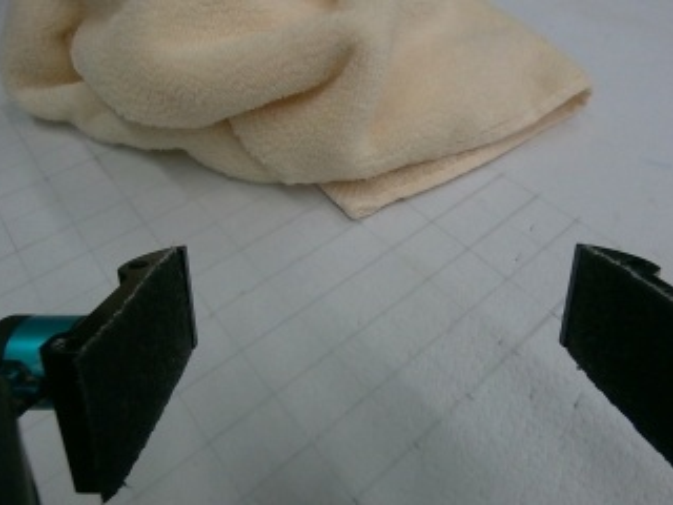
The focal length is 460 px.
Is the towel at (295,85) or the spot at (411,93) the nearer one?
The towel at (295,85)
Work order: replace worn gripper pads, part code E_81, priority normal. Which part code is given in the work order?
E_81
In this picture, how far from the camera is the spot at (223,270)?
6.9 in
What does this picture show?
A crumpled cream-coloured towel lies on a white surface marked with a grid, with two black gripper jaws in the foreground.
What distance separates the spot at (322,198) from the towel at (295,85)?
2.0 in
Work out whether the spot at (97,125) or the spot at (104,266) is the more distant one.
The spot at (97,125)
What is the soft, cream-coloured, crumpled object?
A towel
